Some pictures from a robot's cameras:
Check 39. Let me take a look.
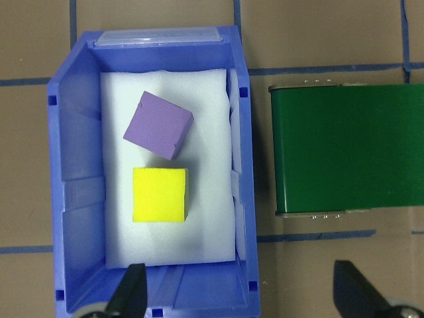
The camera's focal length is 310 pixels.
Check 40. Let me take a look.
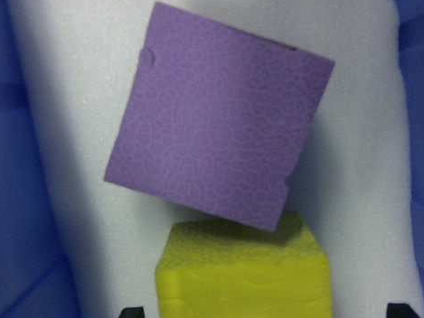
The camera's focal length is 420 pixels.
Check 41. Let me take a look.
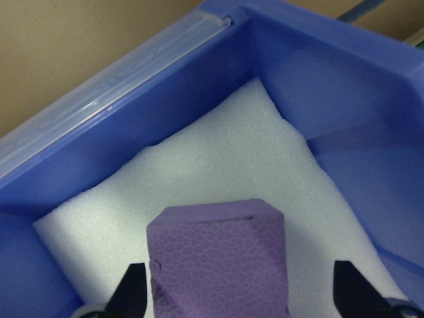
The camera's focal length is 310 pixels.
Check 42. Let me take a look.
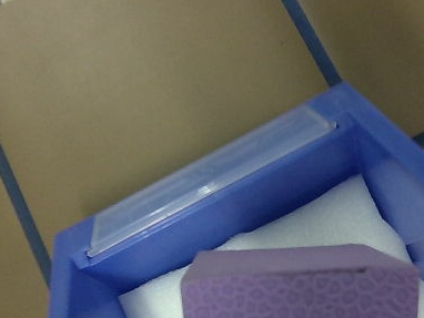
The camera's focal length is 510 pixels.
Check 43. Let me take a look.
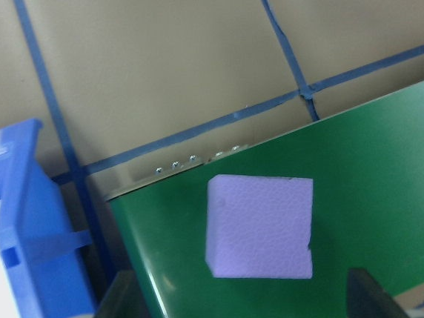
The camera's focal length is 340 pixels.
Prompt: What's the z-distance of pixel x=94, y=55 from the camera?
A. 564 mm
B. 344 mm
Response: B

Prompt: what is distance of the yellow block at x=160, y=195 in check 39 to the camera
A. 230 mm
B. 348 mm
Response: B

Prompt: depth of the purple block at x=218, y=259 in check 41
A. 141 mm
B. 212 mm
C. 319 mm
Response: A

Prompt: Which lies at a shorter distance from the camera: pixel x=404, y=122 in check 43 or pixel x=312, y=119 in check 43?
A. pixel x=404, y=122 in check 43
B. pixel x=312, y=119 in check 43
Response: A

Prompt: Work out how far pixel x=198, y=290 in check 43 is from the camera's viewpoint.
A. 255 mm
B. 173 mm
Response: A

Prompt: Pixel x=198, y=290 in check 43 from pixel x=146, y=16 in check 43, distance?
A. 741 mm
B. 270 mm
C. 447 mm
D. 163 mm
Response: B

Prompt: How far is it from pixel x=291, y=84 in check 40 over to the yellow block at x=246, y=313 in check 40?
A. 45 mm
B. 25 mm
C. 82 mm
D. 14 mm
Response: C

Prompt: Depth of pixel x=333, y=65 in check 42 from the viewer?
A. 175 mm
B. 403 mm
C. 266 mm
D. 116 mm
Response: B

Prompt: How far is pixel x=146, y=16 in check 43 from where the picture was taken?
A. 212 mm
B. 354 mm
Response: B

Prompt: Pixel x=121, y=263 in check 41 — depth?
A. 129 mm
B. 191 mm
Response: B

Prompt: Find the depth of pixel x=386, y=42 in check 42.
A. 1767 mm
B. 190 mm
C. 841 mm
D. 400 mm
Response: D

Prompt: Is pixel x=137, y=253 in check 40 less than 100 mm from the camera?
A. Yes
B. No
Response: B

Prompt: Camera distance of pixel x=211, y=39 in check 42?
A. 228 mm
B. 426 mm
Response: B

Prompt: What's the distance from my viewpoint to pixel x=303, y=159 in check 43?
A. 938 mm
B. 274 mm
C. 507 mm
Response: B

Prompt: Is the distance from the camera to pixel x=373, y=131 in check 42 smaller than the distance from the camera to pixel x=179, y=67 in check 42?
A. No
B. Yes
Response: B

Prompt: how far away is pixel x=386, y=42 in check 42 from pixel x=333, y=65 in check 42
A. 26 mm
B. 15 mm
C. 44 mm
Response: C

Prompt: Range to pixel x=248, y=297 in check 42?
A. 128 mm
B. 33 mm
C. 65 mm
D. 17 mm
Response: A

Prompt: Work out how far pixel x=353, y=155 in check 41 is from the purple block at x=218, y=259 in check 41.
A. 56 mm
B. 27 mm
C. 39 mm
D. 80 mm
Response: D

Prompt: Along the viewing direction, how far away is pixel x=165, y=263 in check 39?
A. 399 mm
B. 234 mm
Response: A

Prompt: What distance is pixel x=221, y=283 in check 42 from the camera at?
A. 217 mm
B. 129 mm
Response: B

